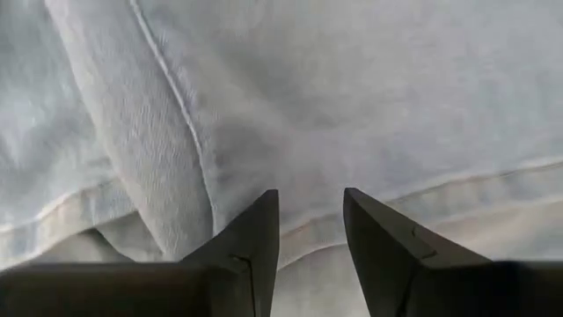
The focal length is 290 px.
Pixel <406, 190> and pixel <271, 259>: which of them is farther from the lens?
=> pixel <406, 190>
Looking at this photo, what's the depth of pixel <506, 54>? Measure in centimetres. Round it.
=> 13 cm
Compute the depth of pixel <423, 15> in camera coordinates. Measure in centimetres. Round it.
=> 12 cm
For the log: distance between pixel <271, 259> and pixel <506, 54>? Measure in centimetres. Round it.
=> 13 cm
